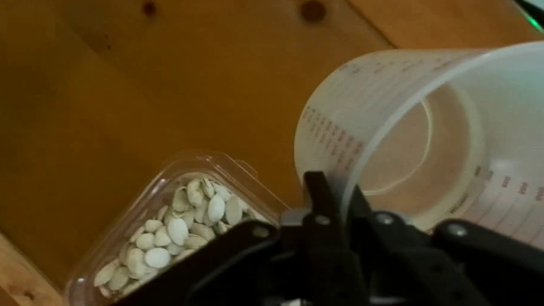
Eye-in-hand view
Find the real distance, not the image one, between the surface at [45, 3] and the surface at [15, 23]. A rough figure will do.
The vector from the surface at [45, 3] to the surface at [15, 23] has a length of 3 centimeters.
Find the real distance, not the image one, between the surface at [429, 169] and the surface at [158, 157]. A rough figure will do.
The vector from the surface at [429, 169] to the surface at [158, 157] has a length of 20 centimeters.
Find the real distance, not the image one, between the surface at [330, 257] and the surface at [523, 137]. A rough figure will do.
The vector from the surface at [330, 257] to the surface at [523, 137] has a length of 13 centimeters.
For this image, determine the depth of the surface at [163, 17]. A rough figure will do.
From the viewpoint of this photo, the surface at [163, 17] is 33 centimeters away.
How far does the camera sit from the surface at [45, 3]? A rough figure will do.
Along the camera's viewing axis, the surface at [45, 3] is 33 centimeters out.
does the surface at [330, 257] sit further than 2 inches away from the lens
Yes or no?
yes
